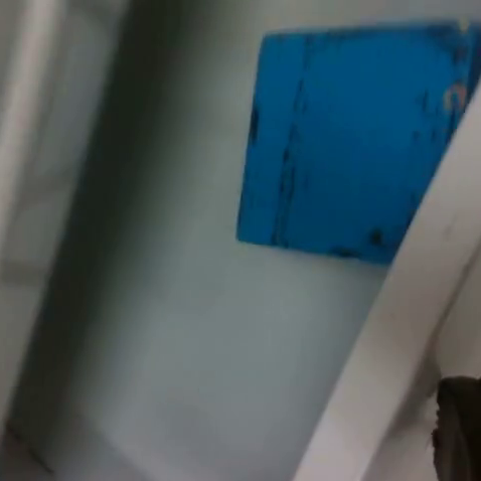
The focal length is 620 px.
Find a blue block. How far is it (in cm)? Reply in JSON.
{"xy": [359, 108], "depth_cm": 17.0}
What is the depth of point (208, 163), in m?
0.228
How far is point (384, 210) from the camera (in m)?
0.166
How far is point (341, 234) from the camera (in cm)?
17.3
